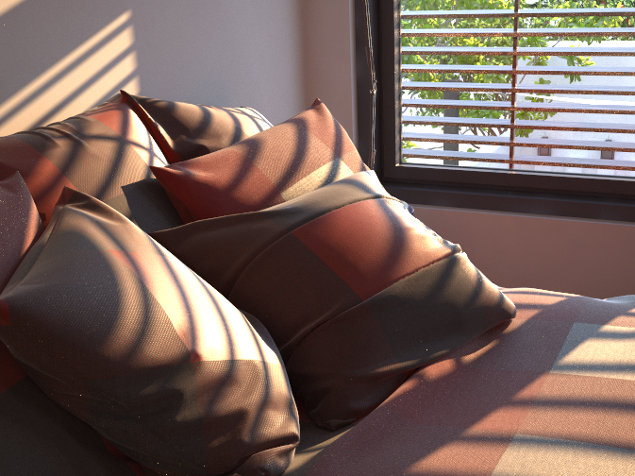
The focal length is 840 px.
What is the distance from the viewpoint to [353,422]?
157cm

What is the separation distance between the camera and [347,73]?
3.34 metres

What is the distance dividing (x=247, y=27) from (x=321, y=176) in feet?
3.40

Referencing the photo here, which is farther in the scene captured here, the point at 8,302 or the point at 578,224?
the point at 578,224

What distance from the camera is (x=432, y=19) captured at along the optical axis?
330 centimetres

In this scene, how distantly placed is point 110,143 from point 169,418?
2.85 ft

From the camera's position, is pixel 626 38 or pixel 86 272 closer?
pixel 86 272

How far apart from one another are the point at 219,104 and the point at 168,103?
629 millimetres

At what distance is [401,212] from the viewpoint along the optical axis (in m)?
1.91

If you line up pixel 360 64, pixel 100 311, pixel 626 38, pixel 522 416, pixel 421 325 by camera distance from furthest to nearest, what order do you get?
pixel 360 64
pixel 626 38
pixel 421 325
pixel 522 416
pixel 100 311

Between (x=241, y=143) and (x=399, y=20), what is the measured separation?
4.85 feet

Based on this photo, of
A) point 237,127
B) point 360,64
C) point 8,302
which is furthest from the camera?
point 360,64

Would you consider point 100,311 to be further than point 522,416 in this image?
No

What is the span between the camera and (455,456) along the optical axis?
135 centimetres

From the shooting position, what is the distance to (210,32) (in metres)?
2.78

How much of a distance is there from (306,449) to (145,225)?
2.14ft

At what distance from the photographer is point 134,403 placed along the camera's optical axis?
126 cm

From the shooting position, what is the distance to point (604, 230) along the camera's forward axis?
3.05m

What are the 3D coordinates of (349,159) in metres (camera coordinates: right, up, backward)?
(0.09, 0.21, -2.29)

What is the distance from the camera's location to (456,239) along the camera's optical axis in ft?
10.9

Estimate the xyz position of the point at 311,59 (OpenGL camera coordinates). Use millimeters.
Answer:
(-21, 713, -3393)

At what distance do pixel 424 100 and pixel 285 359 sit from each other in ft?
6.46

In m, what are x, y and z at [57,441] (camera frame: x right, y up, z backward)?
(-0.38, -0.30, -1.22)
